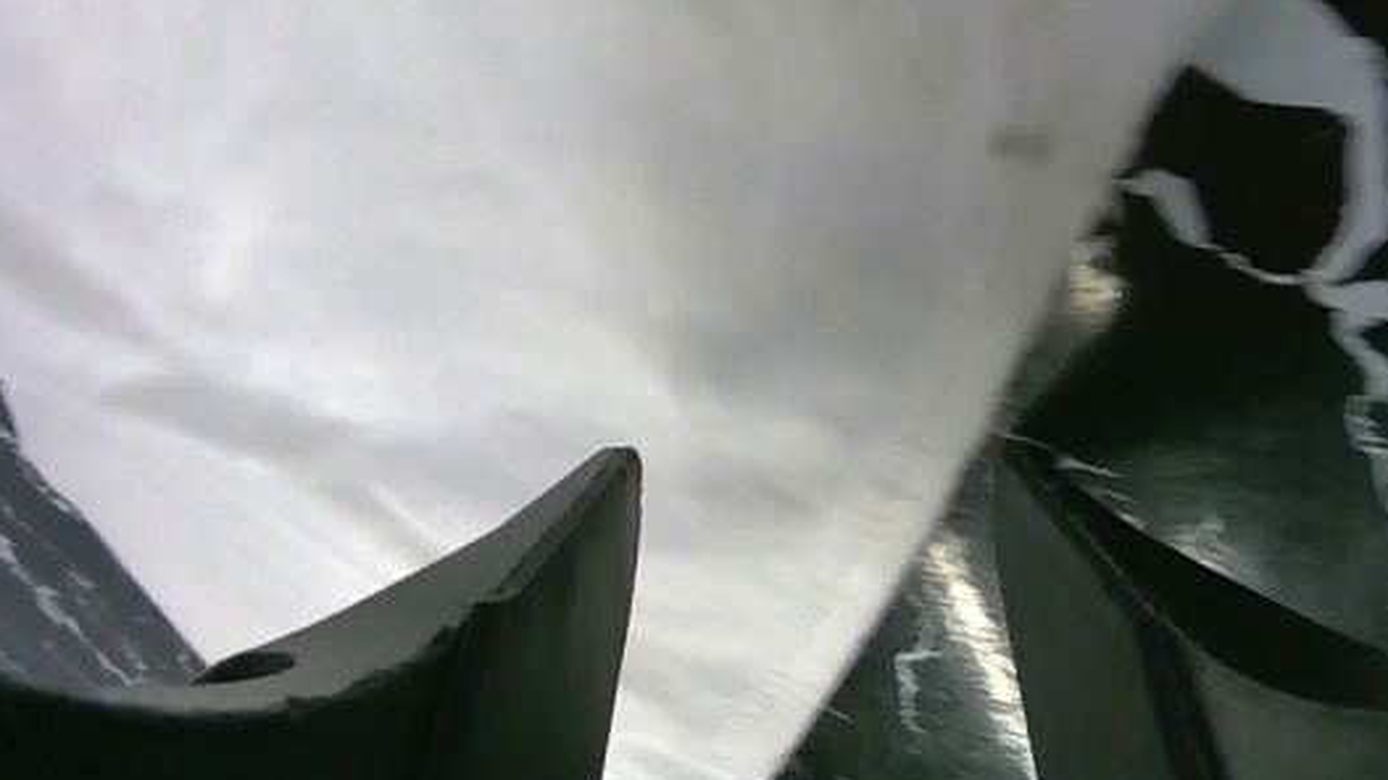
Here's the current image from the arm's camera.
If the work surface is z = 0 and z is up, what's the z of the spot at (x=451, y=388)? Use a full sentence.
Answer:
The spot at (x=451, y=388) is 0.0 cm above the work surface.
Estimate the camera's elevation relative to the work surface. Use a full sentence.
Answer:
The camera is 11.2 cm above the work surface.
